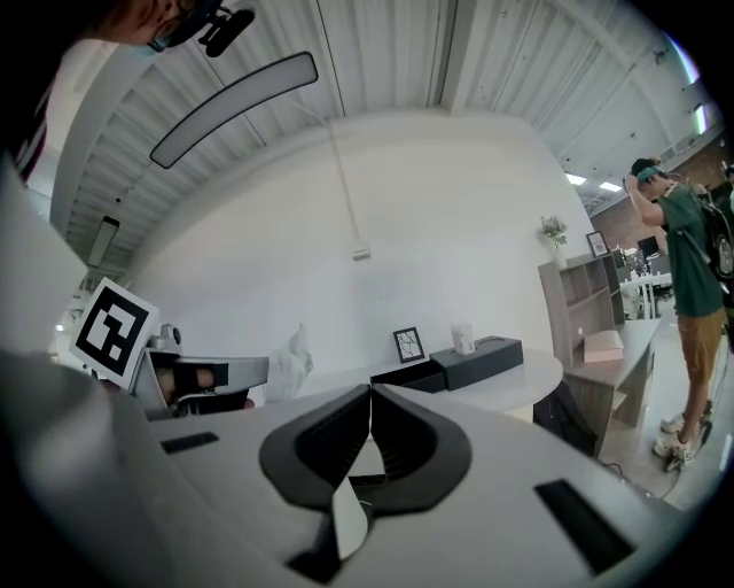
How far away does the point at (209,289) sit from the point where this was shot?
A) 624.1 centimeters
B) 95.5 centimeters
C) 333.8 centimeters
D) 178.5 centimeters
B
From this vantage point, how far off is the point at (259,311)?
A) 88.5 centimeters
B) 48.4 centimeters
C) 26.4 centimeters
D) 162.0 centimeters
A
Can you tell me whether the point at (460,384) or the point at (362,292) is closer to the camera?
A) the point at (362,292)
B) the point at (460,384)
B
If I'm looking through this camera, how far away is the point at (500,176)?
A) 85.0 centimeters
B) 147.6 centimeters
A
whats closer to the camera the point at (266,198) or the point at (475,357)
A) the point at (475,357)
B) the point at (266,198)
A
